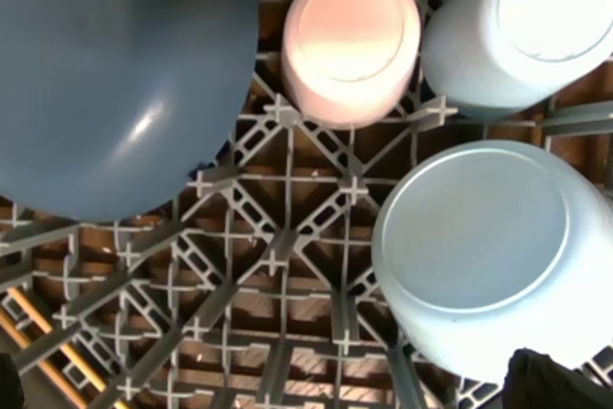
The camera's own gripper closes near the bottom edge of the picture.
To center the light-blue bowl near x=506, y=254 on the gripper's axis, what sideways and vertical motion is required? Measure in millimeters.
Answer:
right: 105 mm, down: 28 mm
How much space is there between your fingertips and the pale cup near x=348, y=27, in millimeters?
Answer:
165 mm
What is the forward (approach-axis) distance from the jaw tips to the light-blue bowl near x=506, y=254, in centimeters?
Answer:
10.7 cm
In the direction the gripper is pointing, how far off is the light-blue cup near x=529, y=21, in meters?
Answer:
0.137 m
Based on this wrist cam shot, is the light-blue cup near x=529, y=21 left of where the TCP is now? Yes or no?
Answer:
no
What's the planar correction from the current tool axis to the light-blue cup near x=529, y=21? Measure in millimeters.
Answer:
right: 109 mm, up: 61 mm
